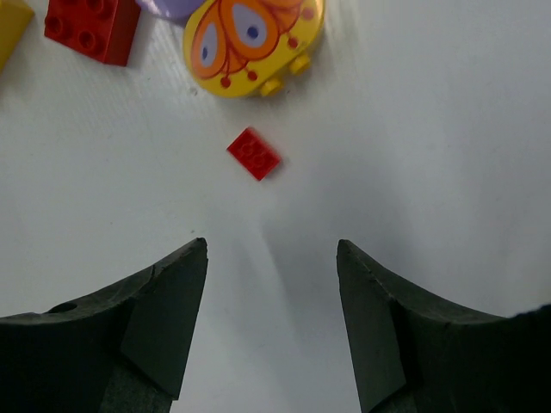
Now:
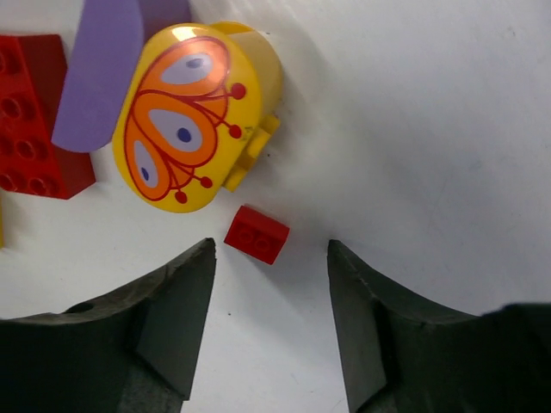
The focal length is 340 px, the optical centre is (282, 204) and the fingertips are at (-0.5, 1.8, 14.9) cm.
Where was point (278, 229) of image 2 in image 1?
[274, 153]
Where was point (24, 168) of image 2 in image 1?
[80, 19]
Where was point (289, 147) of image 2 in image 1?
[306, 88]
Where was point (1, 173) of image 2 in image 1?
[56, 16]
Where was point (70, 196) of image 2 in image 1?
[107, 62]
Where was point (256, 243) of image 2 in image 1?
[253, 158]
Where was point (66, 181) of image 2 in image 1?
[111, 48]
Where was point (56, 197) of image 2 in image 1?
[95, 58]
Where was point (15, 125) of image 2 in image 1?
out of view
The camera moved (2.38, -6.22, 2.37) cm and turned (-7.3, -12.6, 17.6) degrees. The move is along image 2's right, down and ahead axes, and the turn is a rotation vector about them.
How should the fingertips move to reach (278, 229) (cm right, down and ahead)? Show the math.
Same point in image 1: (274, 153)
Lens distortion: small
Corrected for the turn = (274, 153) rotated by (7.3, 12.6, -17.6) degrees = (327, 100)
Shift in y = 100 - 229 = -129 px
Pixels from centre = 100 - 204 = -104 px
Depth = (focal length * move down - pixels from centre * move ahead) / shift = (340 * (-6.22) - (-104) * 2.37) / (-129) = (-2114.8 - (-246.48)) / (-129) = -1868.32 / (-129) = 14.5 cm
Right of the camera = (x - centre x) * depth / focal length = (278 - 282) * 14.5 / 340 = -0.2 cm
Down from the camera = (y - centre y) * depth / focal length = (229 - 204) * 14.5 / 340 = 1.1 cm
Offset = (right, down, depth) - fingertips = (-0.2, 1.1, 14.5) - (-0.5, 1.8, 14.9) = (0.3, -0.7, -0.4) cm
Would the fingertips close on that exact spot? yes
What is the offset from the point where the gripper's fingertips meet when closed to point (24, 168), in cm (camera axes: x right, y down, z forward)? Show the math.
Same point in image 1: (80, 19)
Lens distortion: small
Corrected for the turn = (80, 19) rotated by (7.3, 12.6, -17.6) degrees = (112, 42)
Shift in y = 42 - 168 = -126 px
Pixels from centre = 42 - 204 = -162 px
Depth = (focal length * move down - pixels from centre * move ahead) / shift = (340 * (-6.22) - (-162) * 2.37) / (-126) = (-2114.8 - (-383.94)) / (-126) = -1730.86 / (-126) = 13.7 cm
Right of the camera: about -10.6 cm
Down from the camera: about -1.5 cm
Offset = (right, down, depth) - fingertips = (-10.6, -1.5, 13.7) - (-0.5, 1.8, 14.9) = (-10.1, -3.3, -1.2) cm
Would the fingertips close on that exact spot? no
